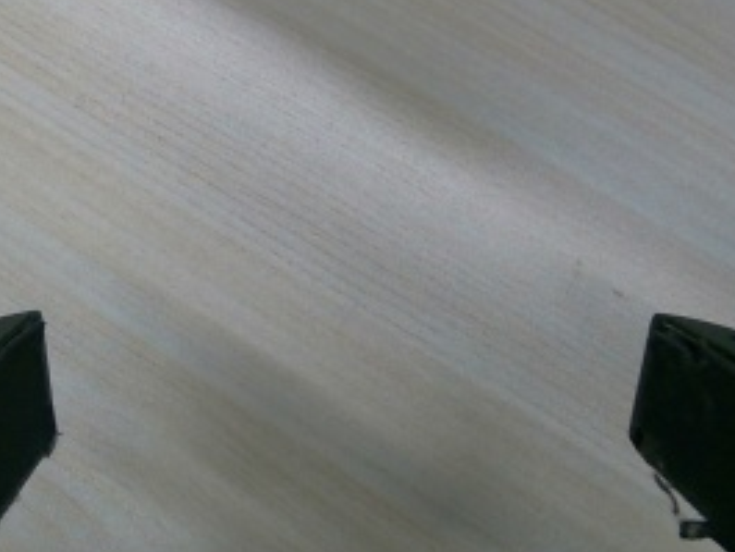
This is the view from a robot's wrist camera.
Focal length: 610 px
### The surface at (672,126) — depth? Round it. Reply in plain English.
The surface at (672,126) is at a depth of 14 cm.

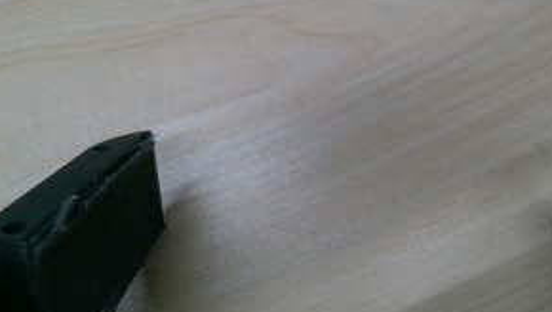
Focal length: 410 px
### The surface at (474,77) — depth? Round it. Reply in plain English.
The surface at (474,77) is at a depth of 10 cm.

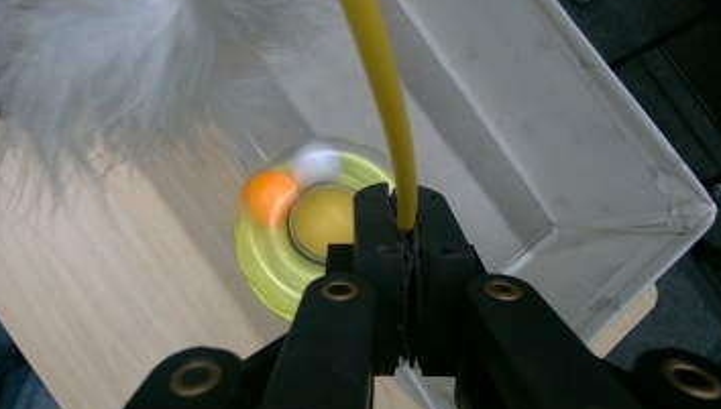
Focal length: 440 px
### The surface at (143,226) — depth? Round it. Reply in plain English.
The surface at (143,226) is at a depth of 45 cm.

